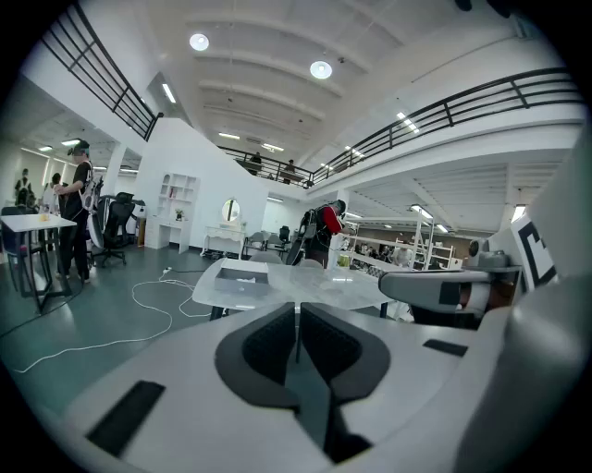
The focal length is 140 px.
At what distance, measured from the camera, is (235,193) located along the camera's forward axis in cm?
356.7

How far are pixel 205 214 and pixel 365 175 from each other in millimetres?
4044

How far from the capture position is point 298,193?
560.7 cm

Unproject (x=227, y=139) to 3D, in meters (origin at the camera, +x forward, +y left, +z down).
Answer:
(6.542, 3.918, -5.457)

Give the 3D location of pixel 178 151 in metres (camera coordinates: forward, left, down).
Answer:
(2.761, 3.188, -2.273)

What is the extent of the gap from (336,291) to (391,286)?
74.1 cm

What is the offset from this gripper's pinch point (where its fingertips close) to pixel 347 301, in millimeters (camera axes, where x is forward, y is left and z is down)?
(551, -256, 288)

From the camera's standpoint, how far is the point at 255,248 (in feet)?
11.00

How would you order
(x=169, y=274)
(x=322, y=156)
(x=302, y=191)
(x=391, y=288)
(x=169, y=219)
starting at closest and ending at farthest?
(x=391, y=288), (x=169, y=274), (x=169, y=219), (x=302, y=191), (x=322, y=156)

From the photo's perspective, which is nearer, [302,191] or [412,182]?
[412,182]

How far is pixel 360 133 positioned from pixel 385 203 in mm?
2855

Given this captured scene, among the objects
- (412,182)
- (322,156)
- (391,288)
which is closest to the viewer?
(391,288)

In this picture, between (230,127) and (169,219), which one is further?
(230,127)

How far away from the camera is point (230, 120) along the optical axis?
566.8 cm

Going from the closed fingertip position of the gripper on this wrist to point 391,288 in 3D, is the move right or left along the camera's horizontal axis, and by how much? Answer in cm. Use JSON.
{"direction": "right", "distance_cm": 8.6}

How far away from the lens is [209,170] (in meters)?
3.20

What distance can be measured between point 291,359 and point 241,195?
3756 mm

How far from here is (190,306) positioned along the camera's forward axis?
1232 millimetres

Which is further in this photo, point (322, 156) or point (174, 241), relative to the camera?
point (322, 156)

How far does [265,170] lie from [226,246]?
154.03 inches

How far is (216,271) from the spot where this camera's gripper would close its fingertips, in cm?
79.5

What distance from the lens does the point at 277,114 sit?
17.154 ft

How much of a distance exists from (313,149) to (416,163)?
555.4 cm

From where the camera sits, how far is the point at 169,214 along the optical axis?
2.86m

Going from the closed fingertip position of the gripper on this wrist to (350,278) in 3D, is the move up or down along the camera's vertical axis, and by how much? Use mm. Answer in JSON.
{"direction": "down", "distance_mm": 313}

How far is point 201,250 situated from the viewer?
130.82 inches

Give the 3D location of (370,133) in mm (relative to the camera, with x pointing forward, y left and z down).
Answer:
(4131, -2742, -3800)
